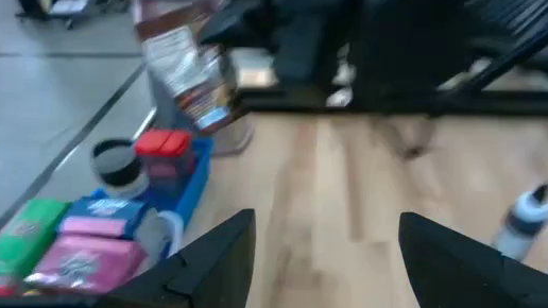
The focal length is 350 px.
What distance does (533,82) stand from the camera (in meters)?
0.660

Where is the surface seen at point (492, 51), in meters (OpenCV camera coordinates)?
(0.450, -0.212, 0.681)

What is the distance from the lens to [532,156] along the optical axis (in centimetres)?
50.3

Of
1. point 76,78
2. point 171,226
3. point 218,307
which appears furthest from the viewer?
point 76,78

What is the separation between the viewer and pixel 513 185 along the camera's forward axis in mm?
460

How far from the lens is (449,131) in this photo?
56.7 centimetres

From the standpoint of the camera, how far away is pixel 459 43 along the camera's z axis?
7.38 inches

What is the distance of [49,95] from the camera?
2520mm

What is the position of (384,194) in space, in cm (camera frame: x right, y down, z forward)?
(15.3, 5.6, 46.3)

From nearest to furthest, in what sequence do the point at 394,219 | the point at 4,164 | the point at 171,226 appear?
1. the point at 171,226
2. the point at 394,219
3. the point at 4,164

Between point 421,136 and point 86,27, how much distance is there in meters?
3.816

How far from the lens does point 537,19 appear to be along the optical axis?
71.2 cm

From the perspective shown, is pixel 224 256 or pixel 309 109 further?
pixel 309 109

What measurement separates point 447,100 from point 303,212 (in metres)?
0.343

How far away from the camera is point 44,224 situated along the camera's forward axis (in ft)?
0.952

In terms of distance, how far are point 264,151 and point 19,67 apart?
319.2 cm

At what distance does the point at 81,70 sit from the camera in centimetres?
280.5

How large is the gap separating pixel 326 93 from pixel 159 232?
19.2cm

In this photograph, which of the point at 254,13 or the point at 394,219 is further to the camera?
the point at 394,219

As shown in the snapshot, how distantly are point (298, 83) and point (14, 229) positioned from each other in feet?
0.834

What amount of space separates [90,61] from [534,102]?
3.148 metres

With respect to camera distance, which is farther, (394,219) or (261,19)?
(394,219)

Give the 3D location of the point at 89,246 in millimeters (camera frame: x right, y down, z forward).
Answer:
(-139, 71, 267)
